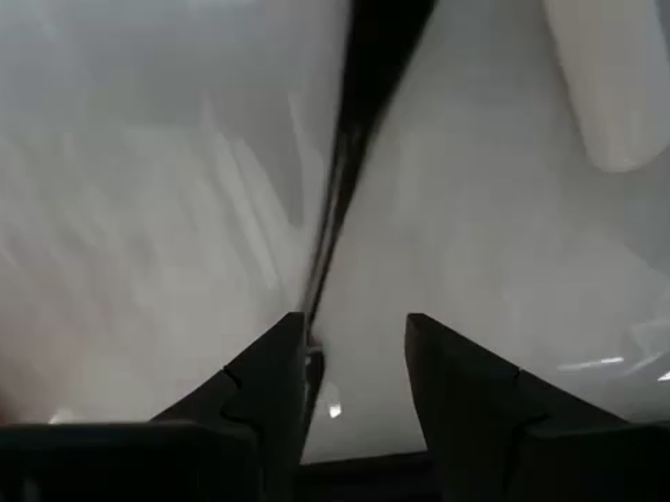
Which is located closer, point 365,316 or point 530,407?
point 530,407

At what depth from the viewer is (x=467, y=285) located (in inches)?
5.73

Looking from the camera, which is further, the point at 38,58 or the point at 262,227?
the point at 262,227

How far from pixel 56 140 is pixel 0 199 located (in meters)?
0.027

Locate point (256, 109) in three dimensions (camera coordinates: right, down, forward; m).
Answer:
(-0.019, -0.034, 0.107)

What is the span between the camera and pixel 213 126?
10.9 centimetres

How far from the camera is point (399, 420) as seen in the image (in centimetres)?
18.9

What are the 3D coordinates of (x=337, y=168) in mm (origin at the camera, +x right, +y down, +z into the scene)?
(1, -21, 118)

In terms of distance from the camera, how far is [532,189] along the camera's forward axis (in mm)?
125

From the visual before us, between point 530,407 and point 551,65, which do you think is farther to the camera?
point 551,65

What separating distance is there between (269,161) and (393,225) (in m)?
0.040

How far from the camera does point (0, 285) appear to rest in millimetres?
136

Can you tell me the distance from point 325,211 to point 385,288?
0.035 meters

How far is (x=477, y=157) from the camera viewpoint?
118 mm

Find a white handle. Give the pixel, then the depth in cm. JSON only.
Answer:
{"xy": [610, 83], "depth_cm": 10.7}

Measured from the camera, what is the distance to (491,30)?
0.327 feet

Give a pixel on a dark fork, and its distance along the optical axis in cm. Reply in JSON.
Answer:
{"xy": [344, 165], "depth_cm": 11.8}

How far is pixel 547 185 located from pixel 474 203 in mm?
19

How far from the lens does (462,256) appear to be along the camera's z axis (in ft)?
0.453
